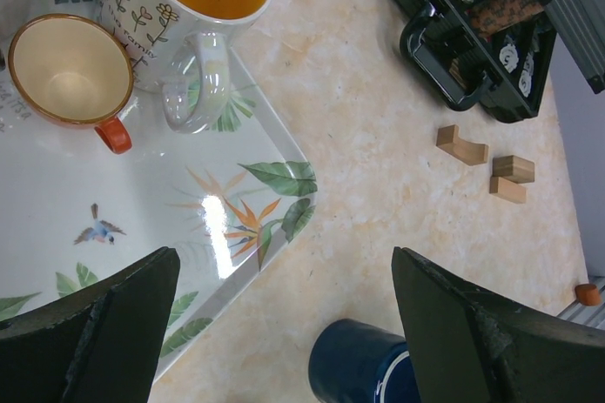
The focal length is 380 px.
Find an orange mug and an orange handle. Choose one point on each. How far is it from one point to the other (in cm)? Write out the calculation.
Orange mug: pixel (69, 60), depth ≈ 25.2 cm
Orange handle: pixel (112, 132), depth ≈ 23.3 cm
Difference across the image ≈ 6.6 cm
Depth difference = 25.2 − 23.3 = 1.9 cm
Distance = √(difference across the image² + depth difference²) = √(6.6² + 1.9²) = 6.9 cm
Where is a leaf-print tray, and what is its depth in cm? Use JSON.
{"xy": [40, 211], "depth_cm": 25.4}
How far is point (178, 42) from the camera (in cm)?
21.6
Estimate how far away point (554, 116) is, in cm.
65.8
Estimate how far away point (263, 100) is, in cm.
33.8
